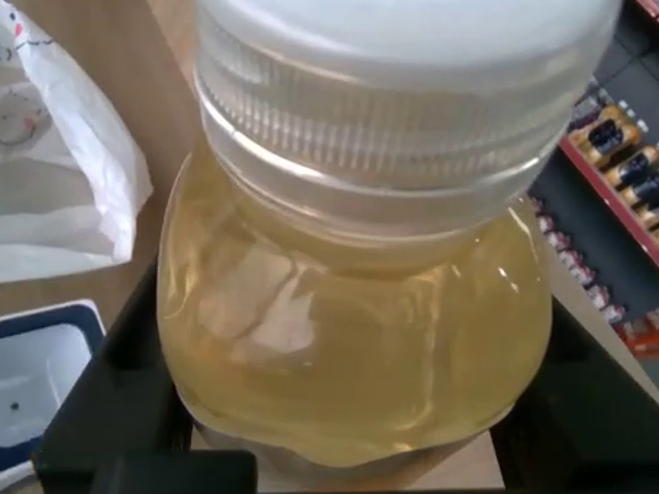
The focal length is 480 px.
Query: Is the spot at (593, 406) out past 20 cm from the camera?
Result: No
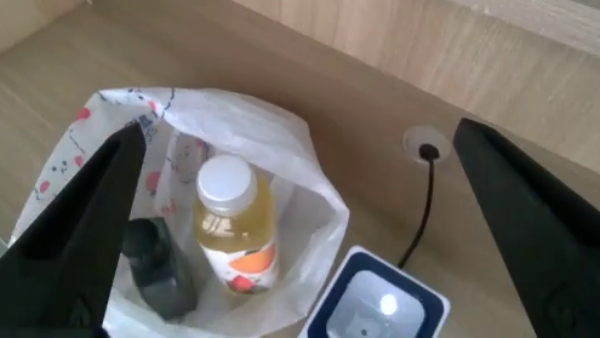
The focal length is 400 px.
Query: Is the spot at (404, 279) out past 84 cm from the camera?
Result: No
